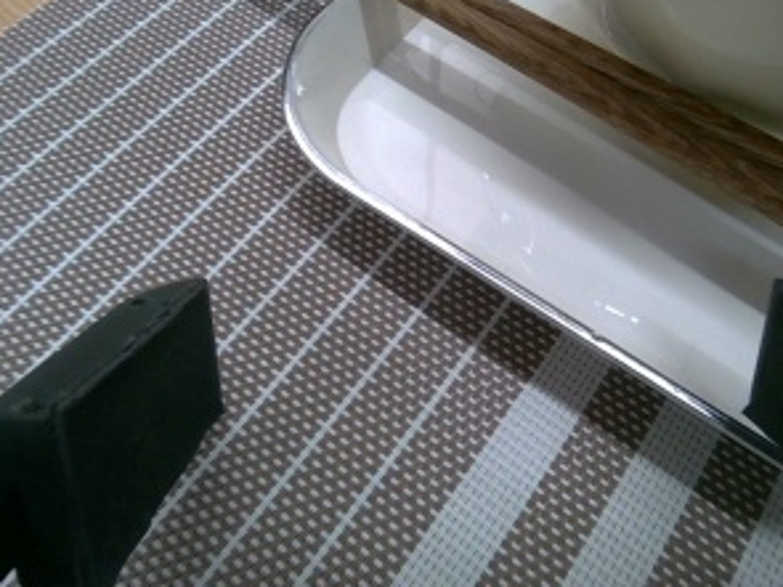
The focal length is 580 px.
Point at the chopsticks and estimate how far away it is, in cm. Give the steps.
Position in the image: (717, 136)
Endpoints: (651, 150), (683, 92)
Size in pixels = √((683 − 651)² + (150 − 92)²) = 66 px
Physical size ≈ 1.2 cm
Distance from the camera = focal length × physical size / size in pixels = 580 × 1.2 / 66 = 10.5 cm
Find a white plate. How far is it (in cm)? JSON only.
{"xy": [508, 216], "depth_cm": 12.1}
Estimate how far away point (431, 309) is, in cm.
11.4
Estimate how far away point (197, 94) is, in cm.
13.5
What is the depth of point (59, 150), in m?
0.127
